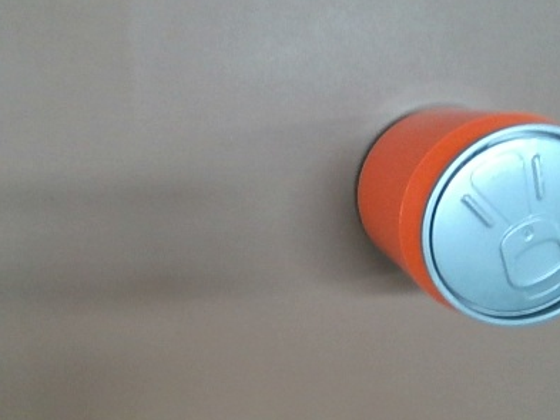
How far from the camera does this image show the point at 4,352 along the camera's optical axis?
0.651m

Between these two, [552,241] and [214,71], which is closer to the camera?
[552,241]

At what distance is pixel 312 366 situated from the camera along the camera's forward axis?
0.682 m

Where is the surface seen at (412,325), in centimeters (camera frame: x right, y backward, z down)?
(16.3, -68.0, 14.3)

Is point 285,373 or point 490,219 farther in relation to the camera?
point 285,373

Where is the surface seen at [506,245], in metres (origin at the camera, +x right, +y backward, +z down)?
(0.182, -0.451, 0.029)

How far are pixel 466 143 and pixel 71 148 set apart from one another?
1.357ft

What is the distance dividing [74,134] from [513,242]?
0.457 meters

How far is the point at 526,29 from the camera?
620 millimetres

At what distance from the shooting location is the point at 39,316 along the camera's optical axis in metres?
0.645

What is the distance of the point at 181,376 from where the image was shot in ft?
2.209

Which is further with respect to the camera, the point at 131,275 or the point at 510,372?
the point at 510,372

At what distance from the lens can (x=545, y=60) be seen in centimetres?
62.8

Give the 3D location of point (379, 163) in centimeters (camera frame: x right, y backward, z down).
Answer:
(10.1, -57.1, -4.7)

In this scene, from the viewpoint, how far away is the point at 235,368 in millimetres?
676

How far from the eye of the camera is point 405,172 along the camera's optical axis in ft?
1.615

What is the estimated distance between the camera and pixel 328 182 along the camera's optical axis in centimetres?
63.8

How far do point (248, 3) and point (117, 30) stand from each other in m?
0.142

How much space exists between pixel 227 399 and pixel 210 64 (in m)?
0.405

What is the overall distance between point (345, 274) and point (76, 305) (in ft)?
1.069

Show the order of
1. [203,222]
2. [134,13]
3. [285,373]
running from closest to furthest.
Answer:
[134,13], [203,222], [285,373]

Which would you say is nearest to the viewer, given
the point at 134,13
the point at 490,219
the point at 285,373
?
the point at 490,219

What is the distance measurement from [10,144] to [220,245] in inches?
10.24
